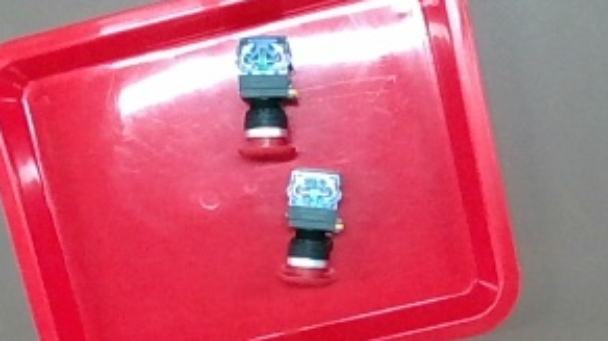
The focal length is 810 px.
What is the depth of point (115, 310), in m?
0.586
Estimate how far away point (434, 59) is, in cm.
55.0
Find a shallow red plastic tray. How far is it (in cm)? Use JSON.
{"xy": [150, 235], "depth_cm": 57.7}
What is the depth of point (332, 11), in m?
0.549
